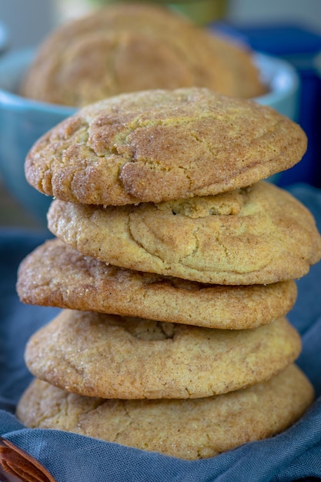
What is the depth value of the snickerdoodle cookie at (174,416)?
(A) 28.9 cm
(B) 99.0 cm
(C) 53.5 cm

A

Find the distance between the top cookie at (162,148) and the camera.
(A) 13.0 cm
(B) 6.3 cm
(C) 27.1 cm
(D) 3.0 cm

C

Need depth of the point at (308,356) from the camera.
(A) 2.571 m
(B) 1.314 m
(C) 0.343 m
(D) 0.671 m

C

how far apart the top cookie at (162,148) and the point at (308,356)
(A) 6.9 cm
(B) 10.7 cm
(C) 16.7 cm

B

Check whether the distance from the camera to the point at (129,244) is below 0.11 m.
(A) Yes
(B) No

B

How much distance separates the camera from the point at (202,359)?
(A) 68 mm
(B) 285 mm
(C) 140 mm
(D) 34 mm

B

